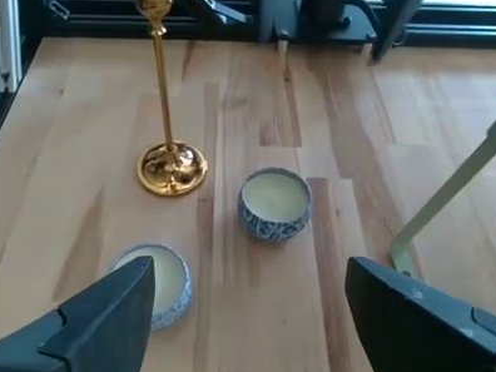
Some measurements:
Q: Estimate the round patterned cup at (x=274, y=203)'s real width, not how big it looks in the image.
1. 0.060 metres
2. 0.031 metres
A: 1
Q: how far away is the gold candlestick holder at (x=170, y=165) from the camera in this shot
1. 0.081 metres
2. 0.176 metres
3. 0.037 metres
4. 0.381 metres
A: 4
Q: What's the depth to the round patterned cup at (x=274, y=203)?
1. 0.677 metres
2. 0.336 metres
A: 2
